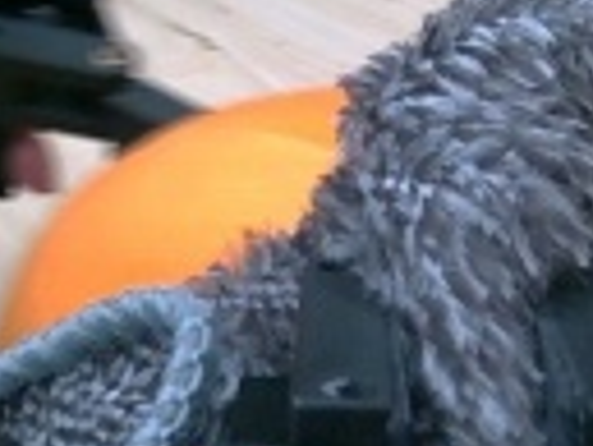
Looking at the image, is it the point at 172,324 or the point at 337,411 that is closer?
the point at 337,411

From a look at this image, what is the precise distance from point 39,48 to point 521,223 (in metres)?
0.129

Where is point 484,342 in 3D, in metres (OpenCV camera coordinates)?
(0.016, 0.010, 0.082)

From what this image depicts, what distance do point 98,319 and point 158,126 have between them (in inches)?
3.86

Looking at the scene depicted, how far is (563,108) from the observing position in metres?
0.093

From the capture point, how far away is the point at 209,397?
8.9 centimetres

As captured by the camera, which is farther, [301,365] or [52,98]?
[52,98]

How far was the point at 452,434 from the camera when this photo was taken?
0.078 m

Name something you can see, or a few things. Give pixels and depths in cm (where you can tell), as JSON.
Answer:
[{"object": "cloth", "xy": [498, 135], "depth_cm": 9.0}, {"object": "ball", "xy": [163, 204]}]

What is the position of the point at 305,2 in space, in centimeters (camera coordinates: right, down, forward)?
(0.5, -10.4, 47.5)

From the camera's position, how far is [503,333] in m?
0.082

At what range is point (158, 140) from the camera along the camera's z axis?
17.6 centimetres

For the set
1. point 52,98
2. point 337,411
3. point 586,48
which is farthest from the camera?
point 52,98

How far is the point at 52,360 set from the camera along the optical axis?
9.5 cm

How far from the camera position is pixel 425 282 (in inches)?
3.30

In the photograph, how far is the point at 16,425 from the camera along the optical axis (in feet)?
0.311
